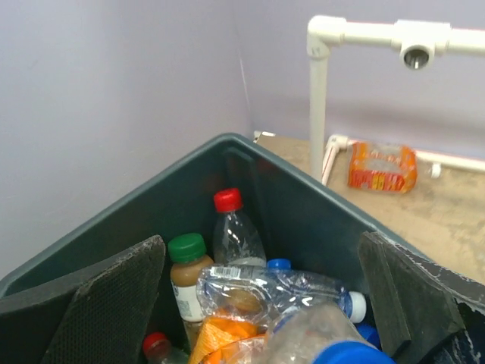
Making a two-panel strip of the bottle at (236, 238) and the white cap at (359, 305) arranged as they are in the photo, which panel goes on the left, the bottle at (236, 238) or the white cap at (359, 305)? The bottle.
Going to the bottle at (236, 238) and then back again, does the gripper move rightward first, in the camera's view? No.
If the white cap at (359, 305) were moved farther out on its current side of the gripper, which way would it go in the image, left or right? Right.
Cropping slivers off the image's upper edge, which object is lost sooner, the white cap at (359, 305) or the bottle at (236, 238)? The bottle.
